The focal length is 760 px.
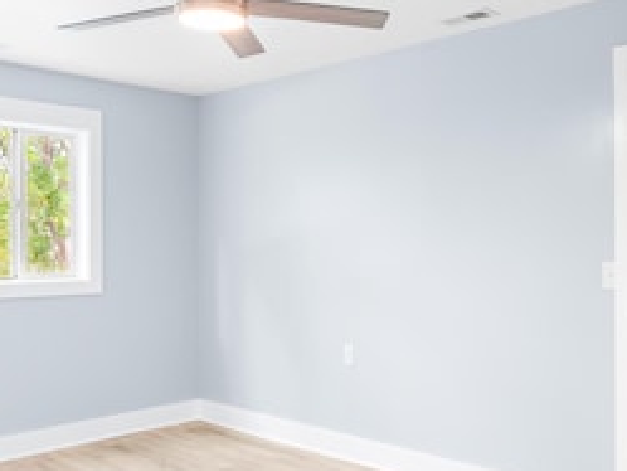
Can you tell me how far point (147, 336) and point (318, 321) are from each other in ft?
4.75

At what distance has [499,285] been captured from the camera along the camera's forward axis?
3.93 meters

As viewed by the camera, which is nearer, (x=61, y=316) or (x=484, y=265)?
(x=484, y=265)

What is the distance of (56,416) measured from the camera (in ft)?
17.2

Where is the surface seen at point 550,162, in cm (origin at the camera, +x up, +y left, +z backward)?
(36, -119, -369)

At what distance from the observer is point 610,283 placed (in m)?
3.42

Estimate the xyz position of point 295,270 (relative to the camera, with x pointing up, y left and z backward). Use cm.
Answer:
(-24, 10, -517)

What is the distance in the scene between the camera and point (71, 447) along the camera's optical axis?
17.2 feet

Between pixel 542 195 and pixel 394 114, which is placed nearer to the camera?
pixel 542 195

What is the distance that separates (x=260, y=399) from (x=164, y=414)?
31.5 inches

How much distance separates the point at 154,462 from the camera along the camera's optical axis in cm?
482

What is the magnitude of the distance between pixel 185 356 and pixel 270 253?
1177 millimetres

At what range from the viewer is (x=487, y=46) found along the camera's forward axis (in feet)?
13.2

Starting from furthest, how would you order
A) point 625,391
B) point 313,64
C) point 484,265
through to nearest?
point 313,64 → point 484,265 → point 625,391

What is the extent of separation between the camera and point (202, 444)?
520 centimetres

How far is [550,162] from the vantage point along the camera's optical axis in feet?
12.1

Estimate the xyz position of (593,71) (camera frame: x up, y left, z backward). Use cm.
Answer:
(78, -134, -352)

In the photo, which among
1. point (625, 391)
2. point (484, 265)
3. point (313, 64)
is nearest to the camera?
point (625, 391)

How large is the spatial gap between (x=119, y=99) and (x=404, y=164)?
2263mm

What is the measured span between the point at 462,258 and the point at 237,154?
2150mm

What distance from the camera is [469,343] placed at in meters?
4.08

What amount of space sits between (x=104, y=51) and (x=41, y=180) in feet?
3.84
